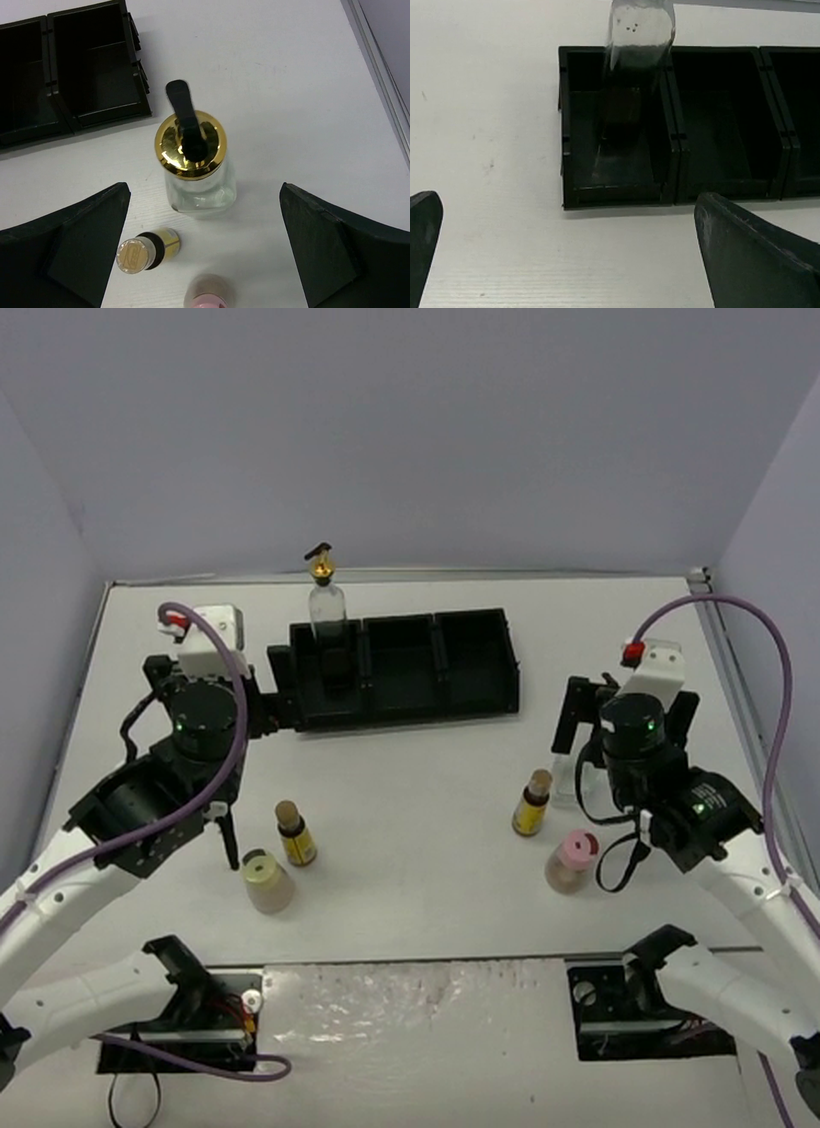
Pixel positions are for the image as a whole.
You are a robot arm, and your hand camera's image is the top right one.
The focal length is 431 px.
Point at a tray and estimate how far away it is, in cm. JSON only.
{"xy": [731, 188], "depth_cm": 46.5}
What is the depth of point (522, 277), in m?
0.44
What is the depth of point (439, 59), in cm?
57.1
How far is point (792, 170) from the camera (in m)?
0.46
